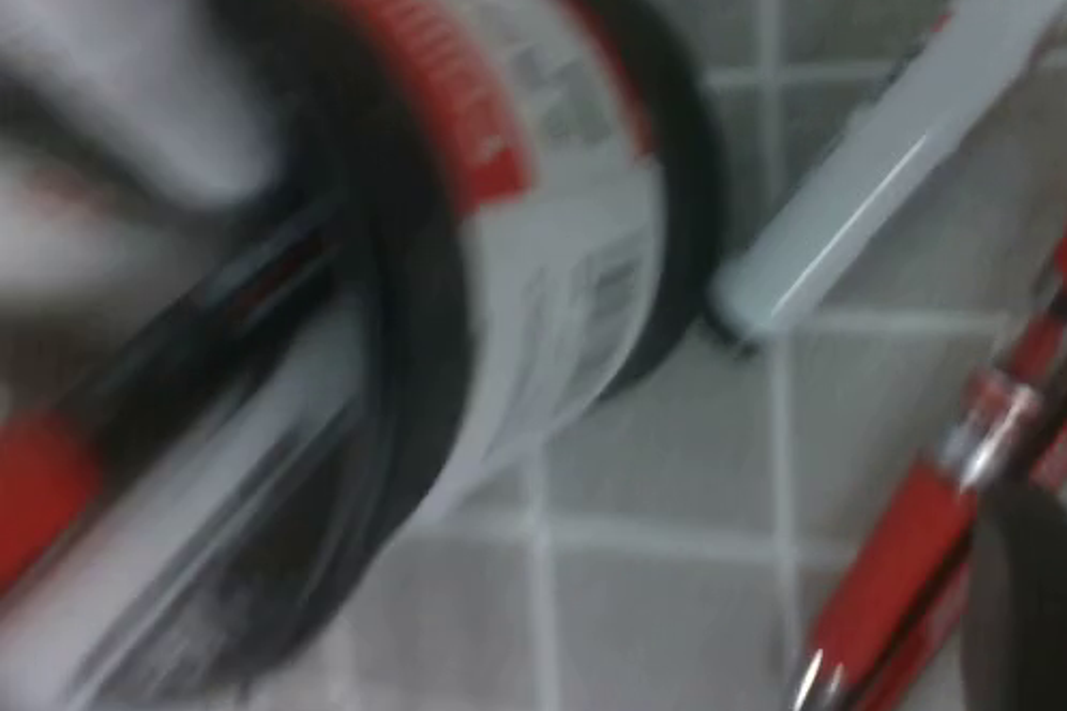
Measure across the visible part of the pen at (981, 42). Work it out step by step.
Real size: about 1.3 cm
Opposite edges: (947, 11), (1016, 74)
Size in pixels = sqrt((1016 - 947)^2 + (74 - 11)^2) = 93 px
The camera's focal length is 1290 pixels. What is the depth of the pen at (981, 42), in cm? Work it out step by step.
Depth = focal length * real size / size in pixels = 1290 * 1.3 / 93 = 18.0 cm
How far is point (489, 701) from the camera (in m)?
0.262
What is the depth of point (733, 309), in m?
0.205
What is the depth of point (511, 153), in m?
0.167
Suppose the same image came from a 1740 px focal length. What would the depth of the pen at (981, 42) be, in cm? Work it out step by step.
Depth = focal length * real size / size in pixels = 1740 * 1.3 / 93 = 24.3 cm
